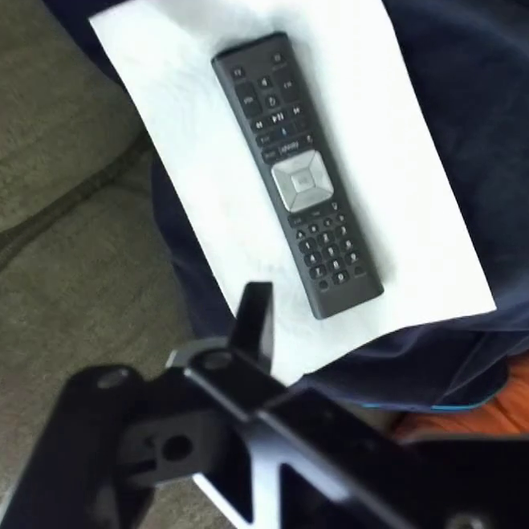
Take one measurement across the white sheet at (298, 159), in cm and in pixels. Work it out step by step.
Real size ≈ 17.0 cm
Edges: (184, 210), (419, 107)
Size in the image = sqrt((419 - 184)^2 + (210 - 107)^2) = 257 px
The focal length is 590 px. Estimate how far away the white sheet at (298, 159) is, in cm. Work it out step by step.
Depth = focal length * real size / size in the image = 590 * 17.0 / 257 = 39.0 cm
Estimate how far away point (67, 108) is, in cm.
42.1
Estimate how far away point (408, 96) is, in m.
0.377
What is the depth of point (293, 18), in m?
0.371
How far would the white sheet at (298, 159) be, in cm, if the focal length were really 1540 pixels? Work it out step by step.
Depth = focal length * real size / size in the image = 1540 * 17.0 / 257 = 101.9 cm
